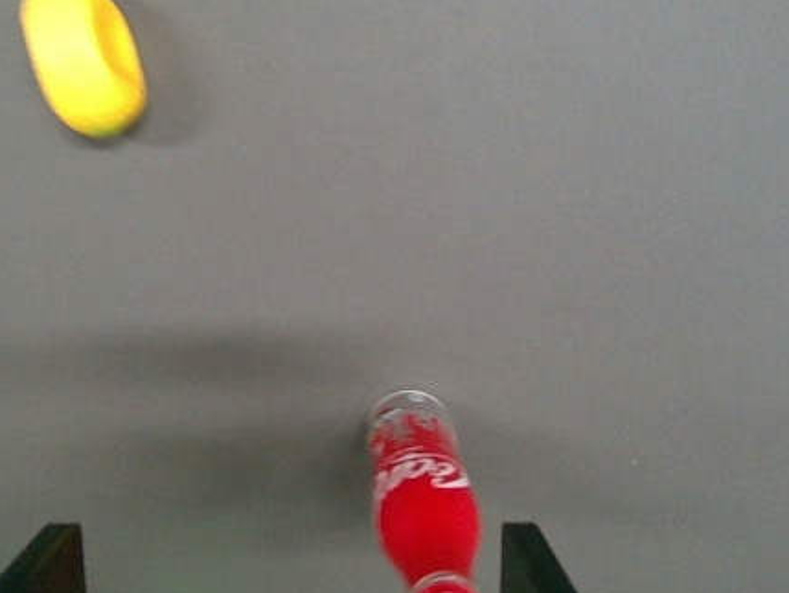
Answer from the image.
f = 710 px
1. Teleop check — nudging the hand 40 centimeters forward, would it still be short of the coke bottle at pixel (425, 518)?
no
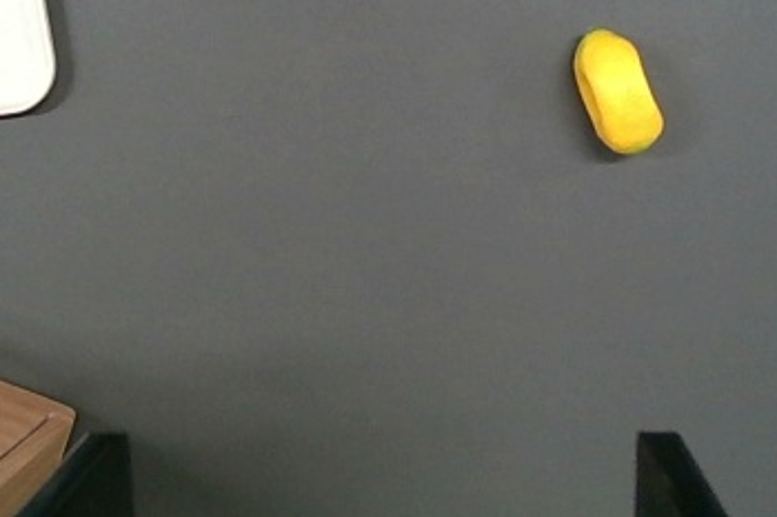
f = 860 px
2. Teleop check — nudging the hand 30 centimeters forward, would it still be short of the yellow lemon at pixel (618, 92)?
yes
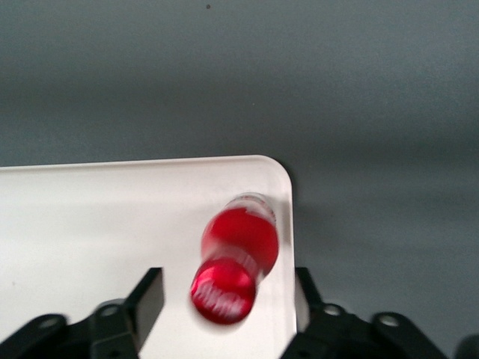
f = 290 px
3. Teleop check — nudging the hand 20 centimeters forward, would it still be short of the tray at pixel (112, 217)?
no
